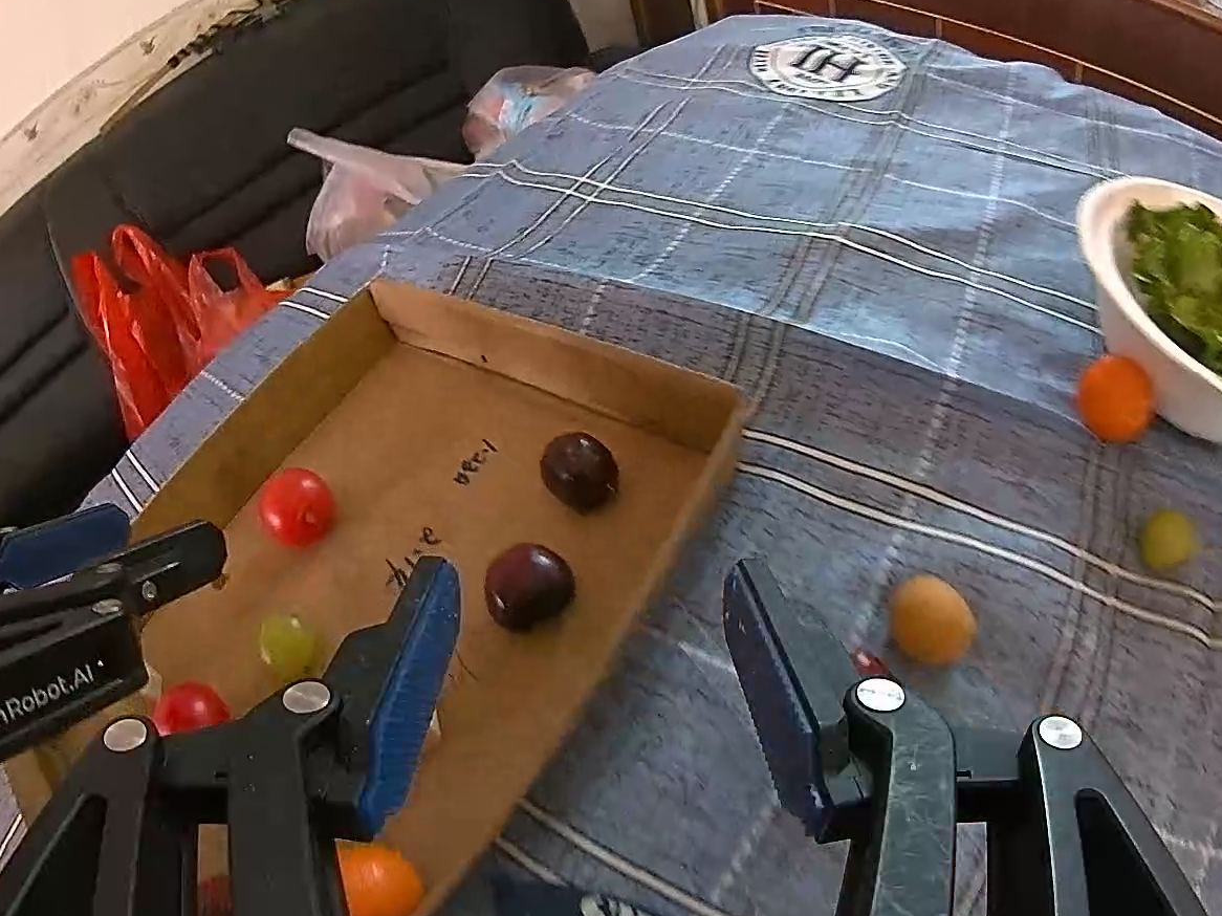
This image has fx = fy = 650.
Question: width check, the dark purple fruit at 526,585 vs 6.3 cm: is it wider
Answer in JSON.
Answer: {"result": false}

Question: What's the length of the vector from the dark purple fruit at 526,585 to the cloth at 858,244 (centimeters)? No need to be exact. Answer in JSON.
Answer: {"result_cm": 23}

Question: Estimate the camera's range to the cloth. (Unit: centimeters) No need to be exact. Answer in JSON.
Answer: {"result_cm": 30}

Question: Between the tan round fruit at 934,628 and the dark purple fruit at 526,585, which is at greater depth? Answer in JSON.
Answer: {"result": "dark purple fruit"}

Question: depth from camera for the orange fruit at 1114,391
(Unit: centimeters) No need to be exact. Answer in JSON.
Answer: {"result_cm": 18}

